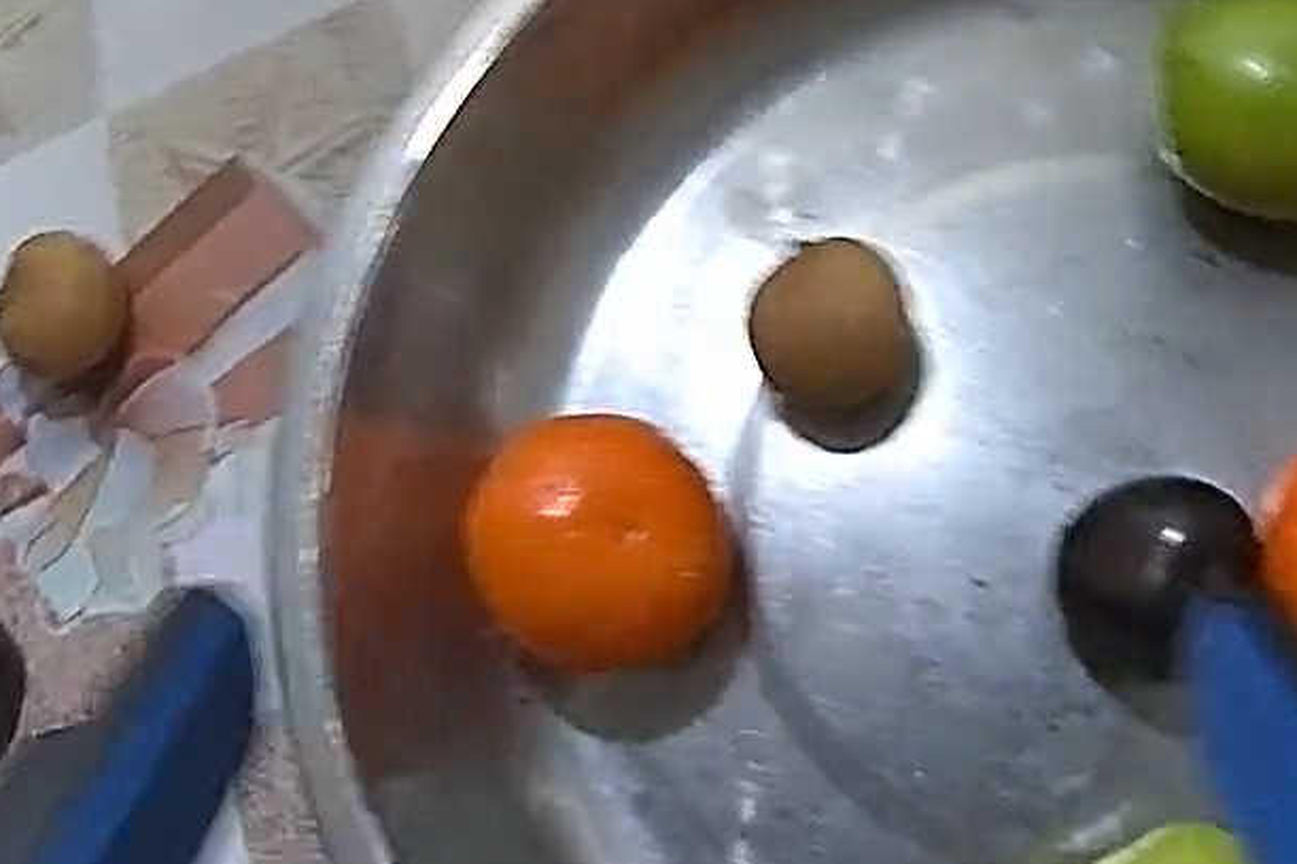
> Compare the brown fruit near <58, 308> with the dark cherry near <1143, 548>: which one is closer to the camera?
The dark cherry.
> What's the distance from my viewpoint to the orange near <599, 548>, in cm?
16.9 centimetres.
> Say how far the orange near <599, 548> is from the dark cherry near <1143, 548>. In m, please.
0.072 metres.
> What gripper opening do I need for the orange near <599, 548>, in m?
0.037 metres.
